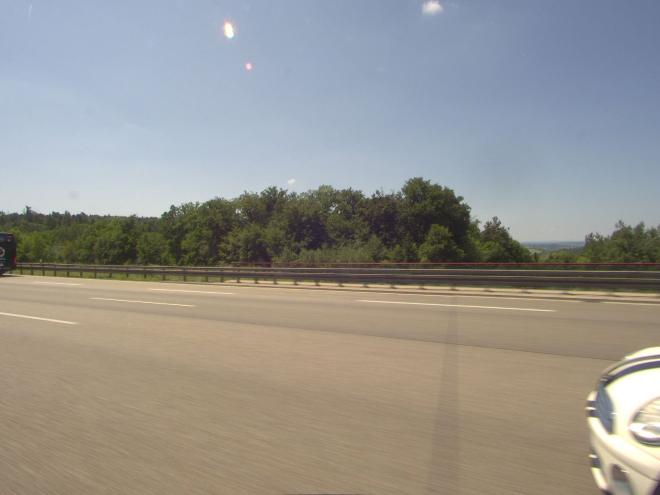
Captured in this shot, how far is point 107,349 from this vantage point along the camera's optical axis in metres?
7.03

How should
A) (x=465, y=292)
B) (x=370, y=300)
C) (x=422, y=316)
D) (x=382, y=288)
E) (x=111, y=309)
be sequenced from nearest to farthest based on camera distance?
(x=422, y=316) → (x=111, y=309) → (x=370, y=300) → (x=465, y=292) → (x=382, y=288)

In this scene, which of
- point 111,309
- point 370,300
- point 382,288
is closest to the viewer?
point 111,309

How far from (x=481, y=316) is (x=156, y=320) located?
27.4 ft

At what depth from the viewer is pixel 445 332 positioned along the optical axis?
27.0 feet

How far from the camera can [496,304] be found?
13115mm

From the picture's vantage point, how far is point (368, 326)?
29.7 feet

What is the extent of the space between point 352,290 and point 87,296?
11.6 metres

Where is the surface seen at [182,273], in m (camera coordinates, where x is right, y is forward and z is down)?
(-9.20, 24.99, 1.56)

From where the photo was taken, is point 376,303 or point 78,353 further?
point 376,303

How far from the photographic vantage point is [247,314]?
11.4 meters

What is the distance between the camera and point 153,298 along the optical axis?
16111 mm

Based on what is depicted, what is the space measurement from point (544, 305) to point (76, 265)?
132 ft

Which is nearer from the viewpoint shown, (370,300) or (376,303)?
(376,303)

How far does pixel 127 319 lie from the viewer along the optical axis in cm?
1048

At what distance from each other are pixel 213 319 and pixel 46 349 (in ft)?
12.5

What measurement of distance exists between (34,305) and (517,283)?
57.3 feet

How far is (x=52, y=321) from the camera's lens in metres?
10.3

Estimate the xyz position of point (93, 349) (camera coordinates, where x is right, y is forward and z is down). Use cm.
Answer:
(-411, 695, 171)

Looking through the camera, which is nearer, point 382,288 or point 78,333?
point 78,333

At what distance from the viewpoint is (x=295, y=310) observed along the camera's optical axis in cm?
1219

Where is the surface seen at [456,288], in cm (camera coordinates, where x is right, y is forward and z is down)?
(549, 1771, 171)

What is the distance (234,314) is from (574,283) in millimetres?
11692
